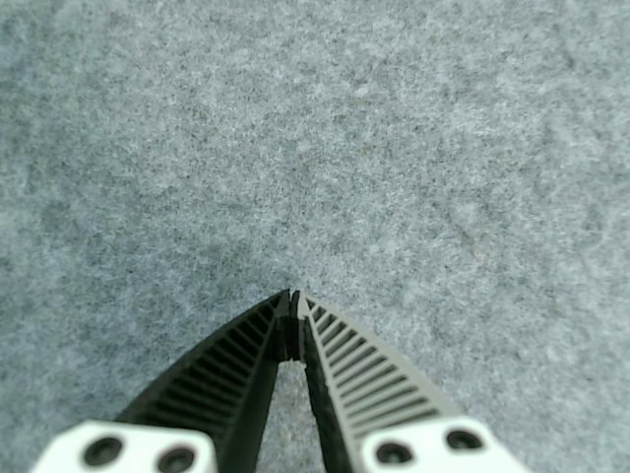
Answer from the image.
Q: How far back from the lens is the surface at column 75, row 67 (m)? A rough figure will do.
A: About 0.14m.
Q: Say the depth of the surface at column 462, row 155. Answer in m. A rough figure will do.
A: About 0.14m.
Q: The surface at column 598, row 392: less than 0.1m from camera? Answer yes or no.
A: No.
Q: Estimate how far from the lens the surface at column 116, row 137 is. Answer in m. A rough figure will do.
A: About 0.14m.
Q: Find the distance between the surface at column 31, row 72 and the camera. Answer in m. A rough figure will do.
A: About 0.14m.
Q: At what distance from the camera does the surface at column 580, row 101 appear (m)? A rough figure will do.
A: About 0.15m.
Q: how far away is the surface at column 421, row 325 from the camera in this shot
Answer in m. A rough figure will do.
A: About 0.14m.
